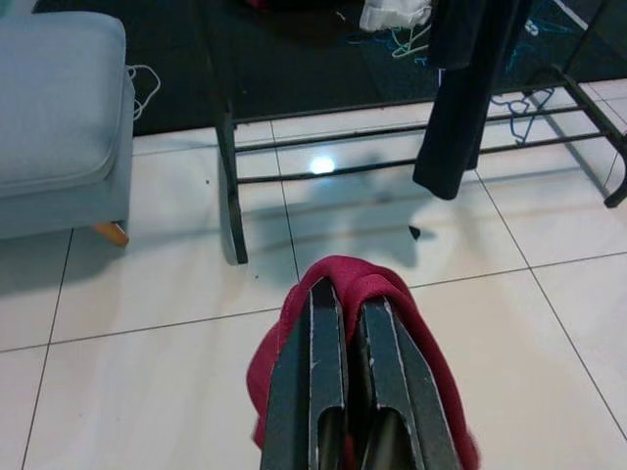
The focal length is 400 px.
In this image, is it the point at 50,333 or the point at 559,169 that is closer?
the point at 50,333

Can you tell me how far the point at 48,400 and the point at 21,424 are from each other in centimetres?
5.2

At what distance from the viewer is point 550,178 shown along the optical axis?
3.496 feet

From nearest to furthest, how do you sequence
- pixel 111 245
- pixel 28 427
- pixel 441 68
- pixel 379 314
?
pixel 379 314 < pixel 441 68 < pixel 28 427 < pixel 111 245

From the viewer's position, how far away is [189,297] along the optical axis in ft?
2.827

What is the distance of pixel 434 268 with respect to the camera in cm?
90.7

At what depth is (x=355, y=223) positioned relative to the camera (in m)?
0.970

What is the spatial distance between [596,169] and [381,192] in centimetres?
60.6

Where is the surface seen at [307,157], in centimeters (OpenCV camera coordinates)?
(-2.7, -21.0, 109.3)

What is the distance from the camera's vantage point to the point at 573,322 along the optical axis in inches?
33.36

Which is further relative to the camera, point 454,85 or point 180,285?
point 180,285

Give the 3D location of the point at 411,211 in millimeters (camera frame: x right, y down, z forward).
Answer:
(238, -57, 996)

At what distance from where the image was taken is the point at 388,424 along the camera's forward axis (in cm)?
6.5

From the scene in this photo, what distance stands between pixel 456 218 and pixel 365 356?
974 millimetres

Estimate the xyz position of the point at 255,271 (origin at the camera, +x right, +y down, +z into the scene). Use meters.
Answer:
(-0.139, 0.086, 0.897)

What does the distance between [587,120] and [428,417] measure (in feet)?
4.604

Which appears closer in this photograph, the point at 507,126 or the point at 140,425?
the point at 140,425

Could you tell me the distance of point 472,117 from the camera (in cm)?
62.5

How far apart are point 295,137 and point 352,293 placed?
1.095 meters

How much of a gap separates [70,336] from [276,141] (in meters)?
0.694

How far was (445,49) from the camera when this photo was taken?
530 millimetres

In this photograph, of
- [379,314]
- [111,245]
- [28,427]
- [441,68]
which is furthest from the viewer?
[111,245]

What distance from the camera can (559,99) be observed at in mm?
1221
